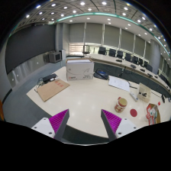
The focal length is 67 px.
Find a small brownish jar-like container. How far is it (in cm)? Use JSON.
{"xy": [121, 104], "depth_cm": 42.5}
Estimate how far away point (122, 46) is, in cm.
395.3
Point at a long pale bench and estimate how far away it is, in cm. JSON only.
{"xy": [84, 99], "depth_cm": 57.5}
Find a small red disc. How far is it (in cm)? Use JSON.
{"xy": [134, 112], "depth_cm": 44.3}
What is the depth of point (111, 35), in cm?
367.5
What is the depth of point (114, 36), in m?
3.647
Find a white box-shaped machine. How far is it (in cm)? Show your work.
Location: (79, 70)
Edges: (66, 69), (93, 69)
Span in the image = 93 - 66 = 27 px
Real span ≈ 30.6 cm
Depth = focal length × real span / span in the image = 67 × 30.6 / 27 = 75.9 cm
